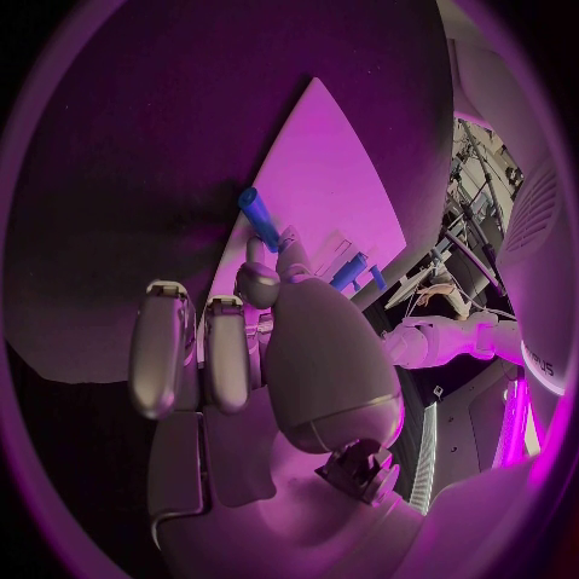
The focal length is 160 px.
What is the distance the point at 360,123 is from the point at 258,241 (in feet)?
0.370

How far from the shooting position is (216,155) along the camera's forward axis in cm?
8.0

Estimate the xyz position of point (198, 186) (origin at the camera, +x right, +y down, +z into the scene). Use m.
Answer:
(-0.059, -0.054, 0.089)

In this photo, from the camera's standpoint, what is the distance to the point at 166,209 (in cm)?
8.7

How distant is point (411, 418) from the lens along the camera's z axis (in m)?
1.530

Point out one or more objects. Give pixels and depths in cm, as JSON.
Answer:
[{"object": "small blue peg", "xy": [256, 216], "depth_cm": 10.7}]

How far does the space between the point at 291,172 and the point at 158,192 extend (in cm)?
9.2

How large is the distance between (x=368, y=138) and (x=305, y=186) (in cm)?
6.6

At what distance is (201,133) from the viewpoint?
0.220ft

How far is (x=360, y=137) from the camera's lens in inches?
4.03

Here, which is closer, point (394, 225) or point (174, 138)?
point (174, 138)

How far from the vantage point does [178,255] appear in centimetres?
11.7

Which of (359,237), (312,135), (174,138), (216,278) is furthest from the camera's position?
(359,237)

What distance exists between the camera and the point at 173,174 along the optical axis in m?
0.075

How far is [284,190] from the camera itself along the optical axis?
0.373 ft

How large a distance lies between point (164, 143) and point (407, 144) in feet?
0.696

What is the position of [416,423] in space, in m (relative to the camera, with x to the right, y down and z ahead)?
(1.757, 1.476, 1.549)

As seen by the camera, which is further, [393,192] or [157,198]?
[393,192]
